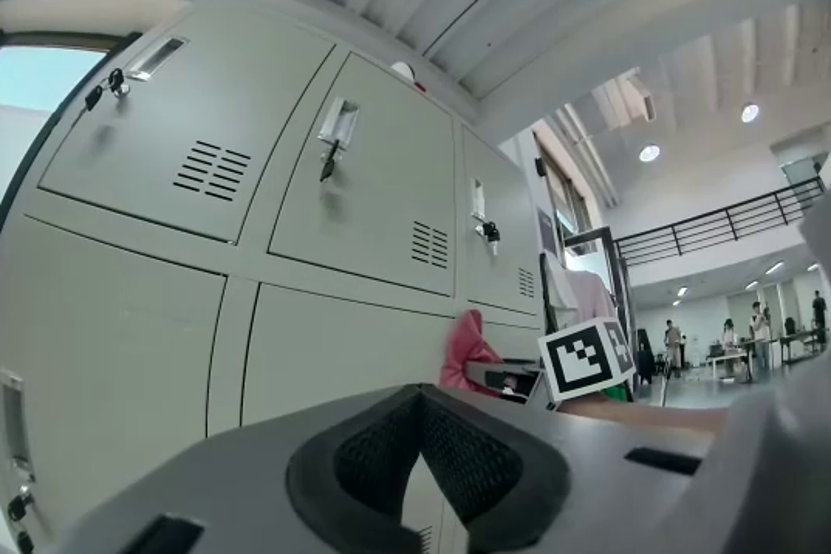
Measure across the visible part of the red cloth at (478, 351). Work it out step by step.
Real span ≈ 7.3 cm
Edges: (447, 346), (497, 355)
Span in the image = √((497 - 447)² + (355 - 346)²) = 51 px
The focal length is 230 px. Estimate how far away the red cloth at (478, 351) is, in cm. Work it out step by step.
Depth = focal length × real span / span in the image = 230 × 7.3 / 51 = 32.9 cm
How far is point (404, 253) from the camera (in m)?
0.317
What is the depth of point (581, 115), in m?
2.871
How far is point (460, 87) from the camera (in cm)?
125.1
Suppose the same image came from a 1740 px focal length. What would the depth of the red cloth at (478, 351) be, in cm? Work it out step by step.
Depth = focal length × real span / span in the image = 1740 × 7.3 / 51 = 249.1 cm
